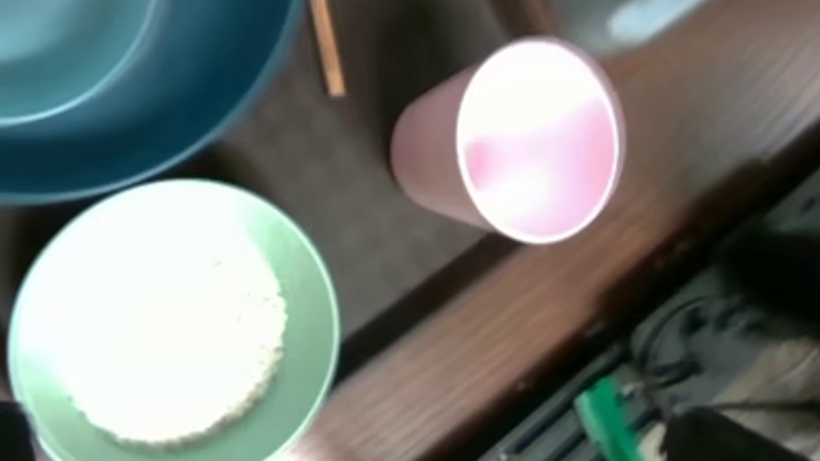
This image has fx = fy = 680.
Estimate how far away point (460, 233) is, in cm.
34.3
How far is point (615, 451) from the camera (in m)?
0.349
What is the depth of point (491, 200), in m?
0.317
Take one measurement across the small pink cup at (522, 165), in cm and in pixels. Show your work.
Real size ≈ 7.6 cm
Opposite edges: (467, 70), (564, 237)
Size in the image = √((564 − 467)² + (237 − 70)²) = 193 px
